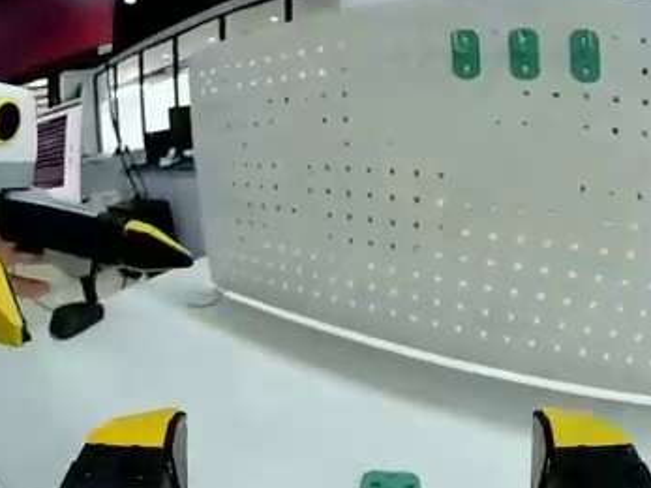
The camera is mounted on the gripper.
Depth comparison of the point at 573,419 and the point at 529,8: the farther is the point at 529,8.
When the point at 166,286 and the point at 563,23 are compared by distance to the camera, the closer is the point at 563,23.
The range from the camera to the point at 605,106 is 24 centimeters.
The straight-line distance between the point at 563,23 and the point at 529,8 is 3 centimeters.
